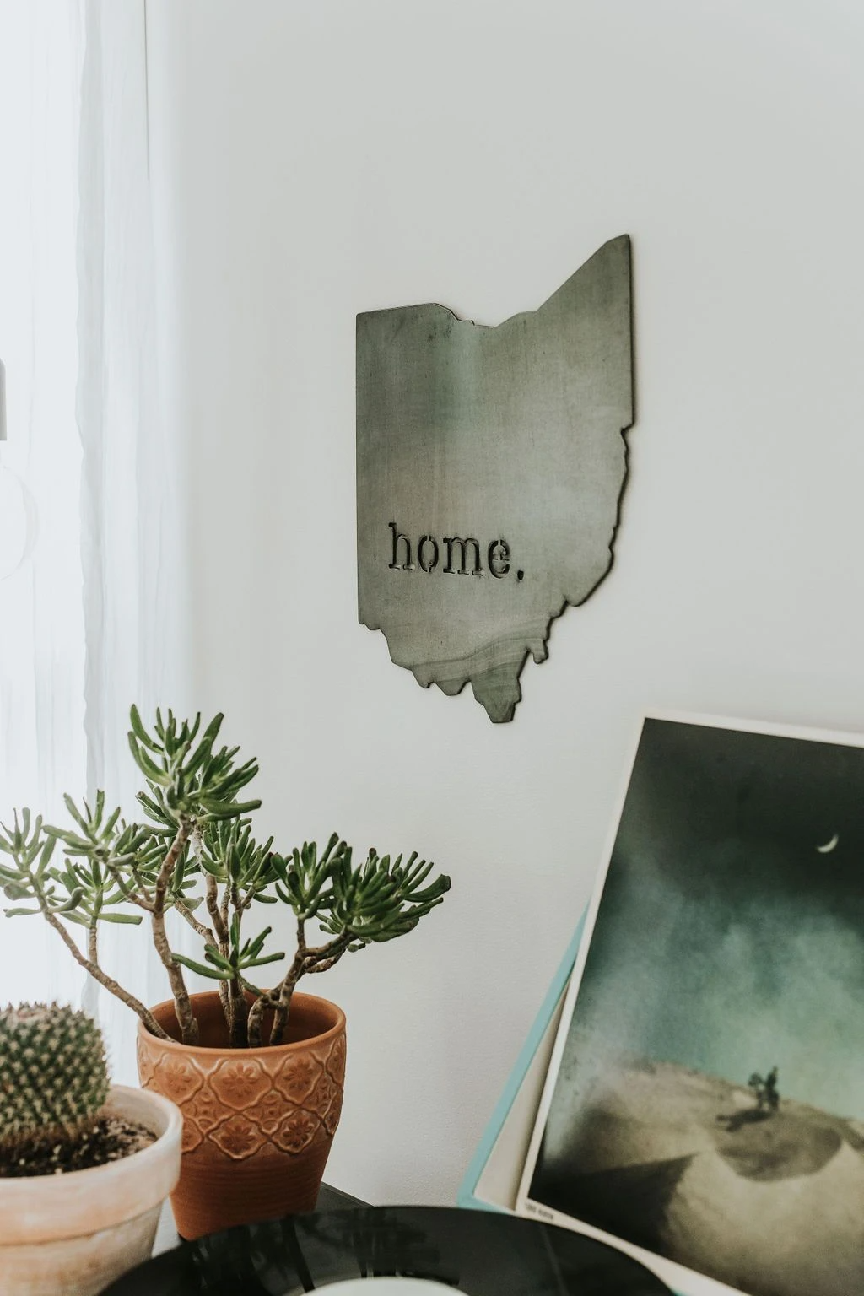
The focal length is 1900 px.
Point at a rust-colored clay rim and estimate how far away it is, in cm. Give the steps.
Location: (242, 1050)
Edges: (142, 1034), (343, 1027)
Size in pixels = √((343 − 142)² + (1034 − 1027)²) = 201 px
Real size ≈ 11.9 cm
Distance = focal length × real size / size in pixels = 1900 × 11.9 / 201 = 112.5 cm
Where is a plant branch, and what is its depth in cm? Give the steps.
Location: (164, 938)
Edges: (181, 819), (184, 1042)
Size in pixels = √((184 − 181)² + (1042 − 819)²) = 223 px
Real size ≈ 13.1 cm
Distance = focal length × real size / size in pixels = 1900 × 13.1 / 223 = 111.6 cm
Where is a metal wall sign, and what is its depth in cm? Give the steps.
Location: (490, 476)
Edges: (435, 682), (614, 239)
Size in pixels = √((614 − 435)² + (682 − 239)²) = 478 px
Real size ≈ 30.3 cm
Distance = focal length × real size / size in pixels = 1900 × 30.3 / 478 = 120.4 cm
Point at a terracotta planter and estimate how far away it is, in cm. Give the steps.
Location: (249, 1112)
Edges: (228, 1226), (295, 996)
Size in pixels = √((295 − 228)² + (1226 − 996)²) = 240 px
Real size ≈ 13.9 cm
Distance = focal length × real size / size in pixels = 1900 × 13.9 / 240 = 110.0 cm
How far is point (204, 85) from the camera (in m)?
1.40
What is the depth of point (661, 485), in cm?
111.7
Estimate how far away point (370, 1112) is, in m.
1.30
